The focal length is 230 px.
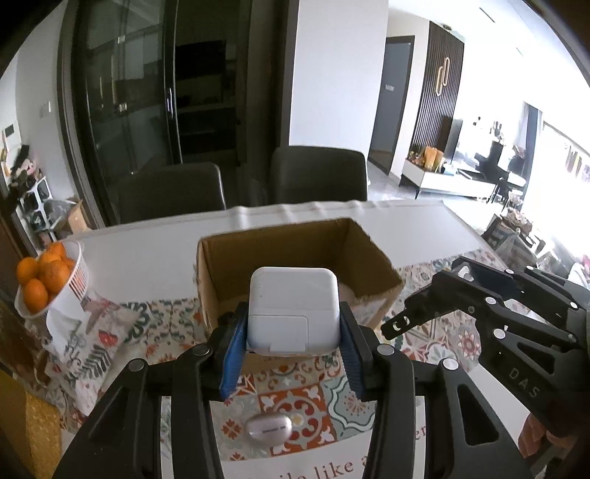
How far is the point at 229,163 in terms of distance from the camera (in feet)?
8.561

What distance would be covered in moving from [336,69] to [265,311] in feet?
4.981

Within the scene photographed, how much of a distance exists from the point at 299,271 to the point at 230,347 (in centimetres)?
5.0

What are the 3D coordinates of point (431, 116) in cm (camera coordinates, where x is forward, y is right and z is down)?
(207.2, 173.3, -167.6)

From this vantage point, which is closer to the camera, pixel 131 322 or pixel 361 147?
pixel 131 322

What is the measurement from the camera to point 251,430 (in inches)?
8.68

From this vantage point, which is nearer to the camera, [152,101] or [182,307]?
[182,307]

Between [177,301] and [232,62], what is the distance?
310.2 cm

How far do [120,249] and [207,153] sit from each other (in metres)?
2.857

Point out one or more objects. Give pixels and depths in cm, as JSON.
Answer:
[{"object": "cardboard box", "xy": [295, 258], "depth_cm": 37.2}, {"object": "table", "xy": [147, 254], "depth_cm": 47.7}]

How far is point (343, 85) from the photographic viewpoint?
1.137m

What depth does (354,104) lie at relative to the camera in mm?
1241

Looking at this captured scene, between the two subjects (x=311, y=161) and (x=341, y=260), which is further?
(x=311, y=161)

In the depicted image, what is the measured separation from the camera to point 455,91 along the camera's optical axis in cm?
180.1

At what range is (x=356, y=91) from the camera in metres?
1.174

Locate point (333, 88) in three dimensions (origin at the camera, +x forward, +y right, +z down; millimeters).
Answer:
(1142, 258, -1018)

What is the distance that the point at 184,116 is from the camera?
2.451m

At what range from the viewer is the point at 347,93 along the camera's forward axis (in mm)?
1181
